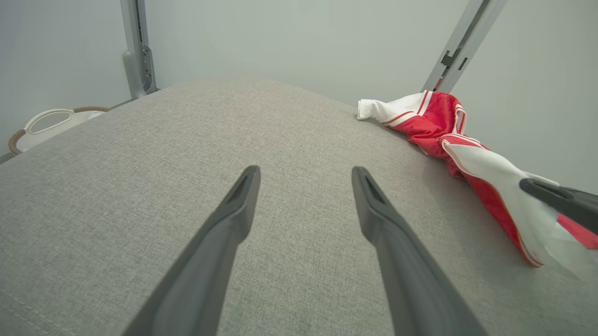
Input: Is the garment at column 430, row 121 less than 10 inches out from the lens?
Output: no
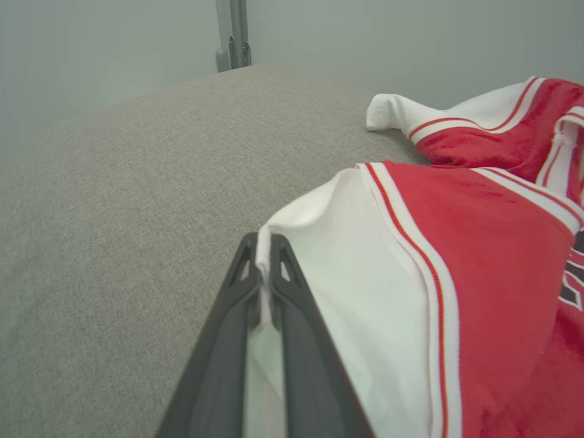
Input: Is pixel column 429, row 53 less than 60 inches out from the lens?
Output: yes
